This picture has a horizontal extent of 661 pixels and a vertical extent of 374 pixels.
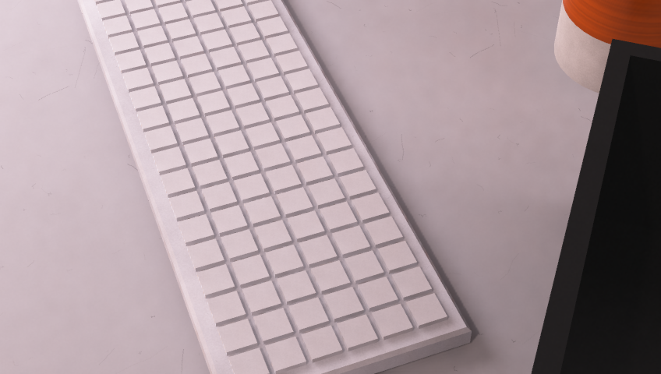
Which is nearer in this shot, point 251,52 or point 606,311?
point 606,311

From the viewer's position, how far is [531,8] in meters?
0.749

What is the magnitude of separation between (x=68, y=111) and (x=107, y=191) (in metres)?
0.077

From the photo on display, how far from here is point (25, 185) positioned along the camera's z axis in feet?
2.090

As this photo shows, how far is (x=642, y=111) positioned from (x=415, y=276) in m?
0.144

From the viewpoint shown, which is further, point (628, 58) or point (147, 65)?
point (147, 65)

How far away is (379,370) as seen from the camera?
21.36 inches

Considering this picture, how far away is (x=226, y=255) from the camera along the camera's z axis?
58.1 cm

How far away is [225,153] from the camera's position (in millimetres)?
630

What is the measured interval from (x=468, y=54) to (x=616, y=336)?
236 mm

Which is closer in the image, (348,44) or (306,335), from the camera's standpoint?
(306,335)

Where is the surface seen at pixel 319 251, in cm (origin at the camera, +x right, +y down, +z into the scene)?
(-0.6, 3.4, 57.9)

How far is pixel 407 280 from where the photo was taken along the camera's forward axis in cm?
56.4

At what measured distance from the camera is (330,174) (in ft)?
2.025

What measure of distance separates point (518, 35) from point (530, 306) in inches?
8.98

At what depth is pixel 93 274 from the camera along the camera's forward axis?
59.1 cm

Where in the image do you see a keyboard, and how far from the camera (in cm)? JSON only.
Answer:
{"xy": [266, 193], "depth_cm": 60.8}

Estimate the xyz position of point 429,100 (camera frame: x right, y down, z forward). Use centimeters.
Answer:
(6.2, -5.5, 68.5)
